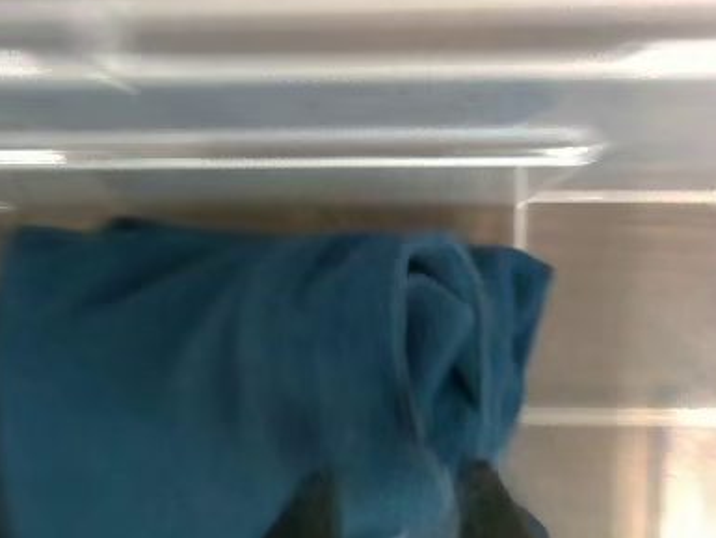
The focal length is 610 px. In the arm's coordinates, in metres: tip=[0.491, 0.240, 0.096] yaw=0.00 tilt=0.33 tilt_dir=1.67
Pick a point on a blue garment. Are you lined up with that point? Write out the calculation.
Blue garment: at (196, 375)
Where the gripper would land: (376, 459)
Offset right in the picture ≈ -0.035 m
Offset up in the picture ≈ 0.014 m
Picture right, in the arm's axes = (cos(yaw), sin(yaw)) = (cos(0.00), sin(0.00)) = (1.000, 0.000)
Picture up, in the arm's axes = (-sin(yaw), cos(yaw)) = (0.000, 1.000)
Move = offset right × picture right + offset up × picture up = -0.035 × (1.000, 0.000) + 0.014 × (0.000, 1.000) = (-0.035, 0.014) m
New position = tip + move = (0.491, 0.240) + (-0.035, 0.014) = (0.456, 0.254) m
Distance to move = √((-0.035)² + 0.014²) = 0.038 m
Lined up (within 0.02 m)? 0.038 ≥ 0.02, so no
